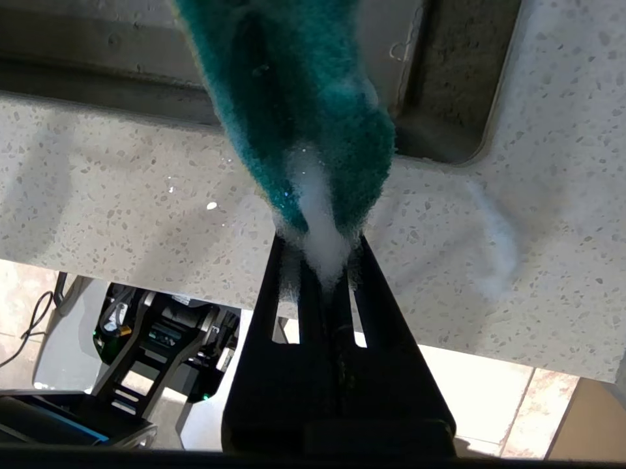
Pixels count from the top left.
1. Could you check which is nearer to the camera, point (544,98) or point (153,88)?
point (544,98)
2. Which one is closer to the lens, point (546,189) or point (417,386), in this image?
Point (417,386), it seems.
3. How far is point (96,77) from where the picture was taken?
The depth is 16 inches.
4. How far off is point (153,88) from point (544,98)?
About 13 inches.
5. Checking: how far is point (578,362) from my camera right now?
Close to 10 inches.
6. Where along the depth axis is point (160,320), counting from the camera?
40 inches or so.
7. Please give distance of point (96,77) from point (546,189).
It comes to 16 inches.
